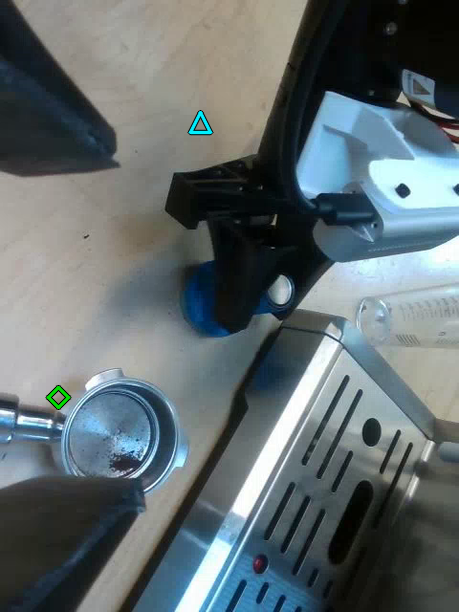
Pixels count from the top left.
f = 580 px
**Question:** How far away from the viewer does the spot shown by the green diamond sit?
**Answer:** 32.9 centimetres

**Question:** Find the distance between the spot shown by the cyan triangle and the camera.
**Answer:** 39.5 centimetres

